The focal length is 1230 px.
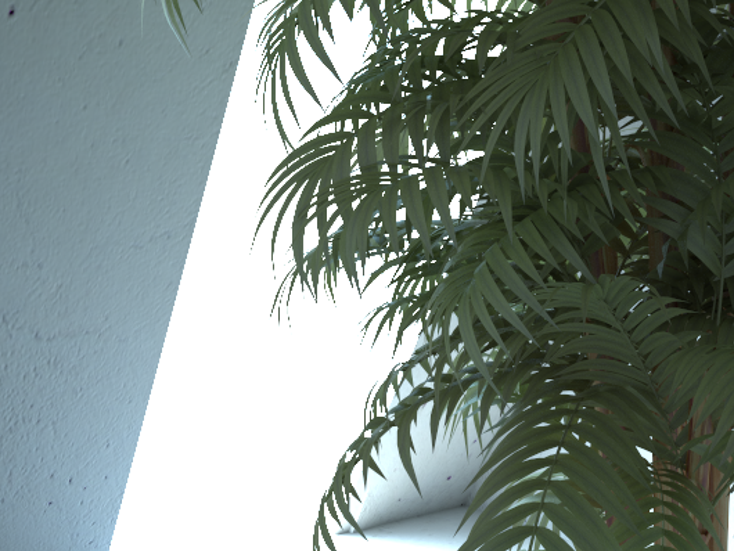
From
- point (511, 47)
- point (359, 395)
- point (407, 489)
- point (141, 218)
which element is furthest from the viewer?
point (407, 489)

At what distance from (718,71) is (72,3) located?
1.07m

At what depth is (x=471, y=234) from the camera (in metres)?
1.14

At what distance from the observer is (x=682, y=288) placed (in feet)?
3.82

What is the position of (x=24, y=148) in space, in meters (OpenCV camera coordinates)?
(-0.56, -0.21, 1.98)

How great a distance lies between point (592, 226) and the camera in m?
1.06

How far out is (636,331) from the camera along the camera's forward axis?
1095 millimetres

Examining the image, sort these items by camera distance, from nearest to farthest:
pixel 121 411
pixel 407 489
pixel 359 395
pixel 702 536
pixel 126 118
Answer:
pixel 702 536, pixel 126 118, pixel 121 411, pixel 359 395, pixel 407 489

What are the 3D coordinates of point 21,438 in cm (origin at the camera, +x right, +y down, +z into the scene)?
(-69, 33, 243)

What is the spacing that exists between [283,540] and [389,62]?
217 cm

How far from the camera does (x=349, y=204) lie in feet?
3.13

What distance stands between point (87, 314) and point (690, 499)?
144cm

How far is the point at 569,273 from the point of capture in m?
1.21

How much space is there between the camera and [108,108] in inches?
79.2

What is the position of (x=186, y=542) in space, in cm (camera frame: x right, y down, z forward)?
(-47, 69, 317)

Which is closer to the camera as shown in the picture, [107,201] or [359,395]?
[107,201]

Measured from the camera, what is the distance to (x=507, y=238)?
1064 mm

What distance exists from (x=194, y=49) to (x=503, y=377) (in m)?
1.02

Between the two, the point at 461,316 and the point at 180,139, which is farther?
the point at 180,139

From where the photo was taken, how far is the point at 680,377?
3.20 feet

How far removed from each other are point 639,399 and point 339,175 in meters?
0.36

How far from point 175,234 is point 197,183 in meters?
0.12

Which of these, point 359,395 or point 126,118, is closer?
point 126,118
